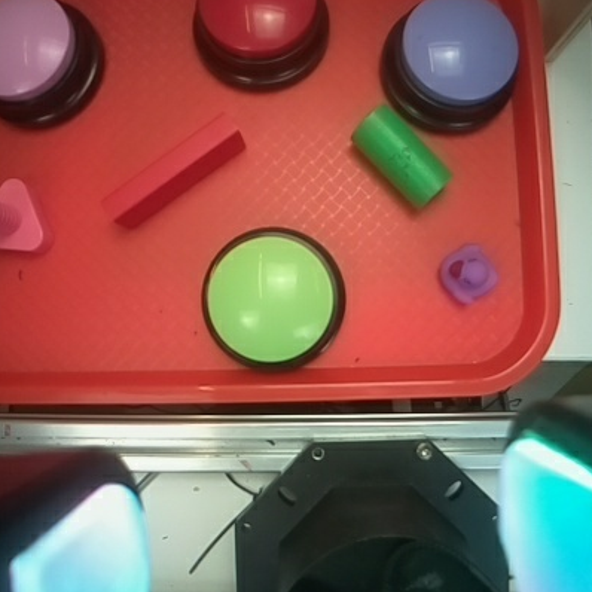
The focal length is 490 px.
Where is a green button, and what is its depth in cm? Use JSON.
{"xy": [274, 298], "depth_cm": 27.0}
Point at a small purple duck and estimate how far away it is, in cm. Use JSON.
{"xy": [470, 274], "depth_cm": 28.5}
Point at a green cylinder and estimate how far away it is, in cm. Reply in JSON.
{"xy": [400, 158], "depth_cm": 28.5}
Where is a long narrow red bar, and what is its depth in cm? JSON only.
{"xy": [176, 168], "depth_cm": 28.1}
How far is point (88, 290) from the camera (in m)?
0.300
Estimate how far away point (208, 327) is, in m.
0.280
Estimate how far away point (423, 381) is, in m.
0.292
